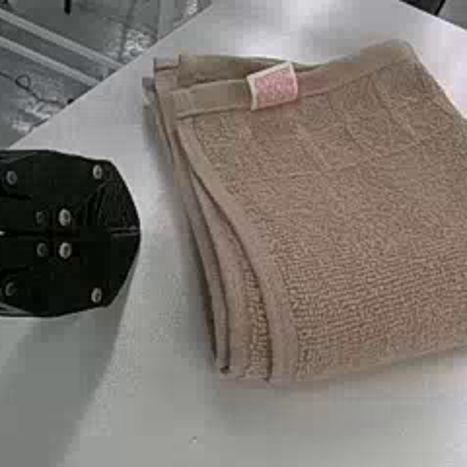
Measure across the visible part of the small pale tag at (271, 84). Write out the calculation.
True size ≈ 2.5 cm
Edges: (266, 68), (277, 103)
Apparent size = √((277 − 266)² + (103 − 68)²) = 37 px
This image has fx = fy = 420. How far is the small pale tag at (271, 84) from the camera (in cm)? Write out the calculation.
Distance from the camera = focal length × true size ÷ apparent size = 420 × 2.5 ÷ 37 = 28.4 cm
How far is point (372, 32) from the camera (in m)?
0.497
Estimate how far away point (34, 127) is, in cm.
142.7
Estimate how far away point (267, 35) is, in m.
0.401
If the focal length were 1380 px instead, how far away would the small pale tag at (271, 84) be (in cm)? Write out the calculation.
Distance from the camera = focal length × true size ÷ apparent size = 1380 × 2.5 ÷ 37 = 93.2 cm
